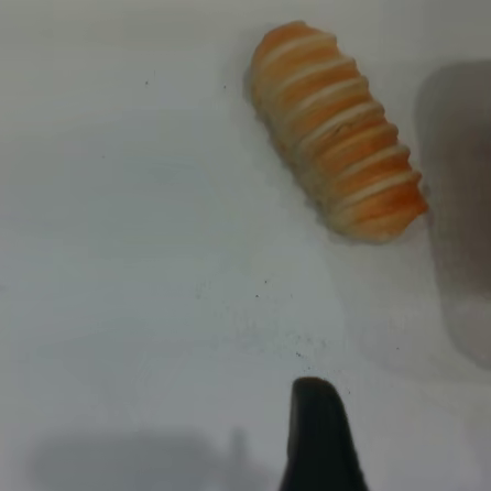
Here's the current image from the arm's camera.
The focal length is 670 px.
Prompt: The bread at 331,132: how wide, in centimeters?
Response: I'd put it at 6.5 cm.

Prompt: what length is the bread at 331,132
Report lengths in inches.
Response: Best guess, 5.8 in.

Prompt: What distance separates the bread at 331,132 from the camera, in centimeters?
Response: Roughly 39.2 cm from the viewpoint.

